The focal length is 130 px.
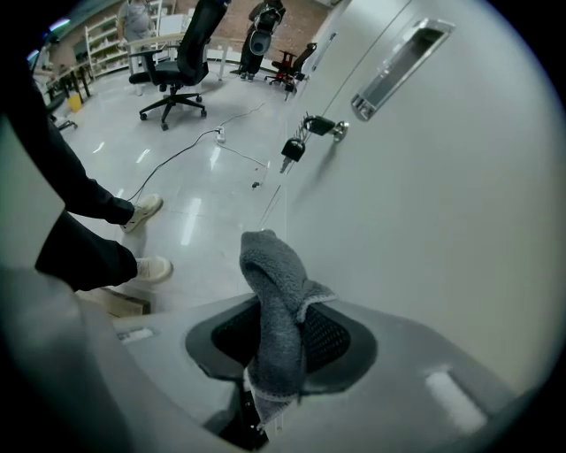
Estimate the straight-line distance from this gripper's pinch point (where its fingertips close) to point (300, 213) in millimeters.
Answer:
97

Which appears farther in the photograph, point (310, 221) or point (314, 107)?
point (314, 107)

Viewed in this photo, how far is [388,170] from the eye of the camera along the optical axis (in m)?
0.06

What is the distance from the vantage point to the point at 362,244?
7.6 cm

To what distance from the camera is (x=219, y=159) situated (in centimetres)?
79.9

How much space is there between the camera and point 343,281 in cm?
8.4

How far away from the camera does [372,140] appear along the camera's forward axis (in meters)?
0.07

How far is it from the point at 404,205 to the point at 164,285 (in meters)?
0.77

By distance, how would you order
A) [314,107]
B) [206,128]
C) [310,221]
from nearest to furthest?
[310,221], [314,107], [206,128]

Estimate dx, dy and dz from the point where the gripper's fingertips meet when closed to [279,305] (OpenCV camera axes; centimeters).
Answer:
(0.4, 0.1, -2.3)

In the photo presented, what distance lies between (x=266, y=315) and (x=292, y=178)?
0.20 metres

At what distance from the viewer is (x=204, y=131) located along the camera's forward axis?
33.21 inches

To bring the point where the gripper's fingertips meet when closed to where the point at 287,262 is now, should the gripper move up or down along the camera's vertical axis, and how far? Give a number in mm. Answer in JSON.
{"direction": "up", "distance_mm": 28}

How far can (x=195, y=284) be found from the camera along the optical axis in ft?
1.66

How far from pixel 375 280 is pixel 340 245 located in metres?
0.04

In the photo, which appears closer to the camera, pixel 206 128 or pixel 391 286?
pixel 391 286

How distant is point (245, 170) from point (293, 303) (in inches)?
35.87

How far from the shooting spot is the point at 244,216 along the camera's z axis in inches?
28.14

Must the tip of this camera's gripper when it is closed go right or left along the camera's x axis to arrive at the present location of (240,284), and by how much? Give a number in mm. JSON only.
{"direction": "left", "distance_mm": 191}

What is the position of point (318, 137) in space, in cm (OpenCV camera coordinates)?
(4.4, -11.1, 14.4)

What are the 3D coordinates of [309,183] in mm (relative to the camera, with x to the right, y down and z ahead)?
(31, -53, 156)

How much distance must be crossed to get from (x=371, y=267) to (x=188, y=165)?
1.00 m

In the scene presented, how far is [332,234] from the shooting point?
10.4 cm

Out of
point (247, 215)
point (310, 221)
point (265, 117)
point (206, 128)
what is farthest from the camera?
point (265, 117)

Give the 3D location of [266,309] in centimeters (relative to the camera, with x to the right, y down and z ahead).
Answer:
(-1.2, 5.8, 8.5)

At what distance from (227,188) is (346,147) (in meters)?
0.77
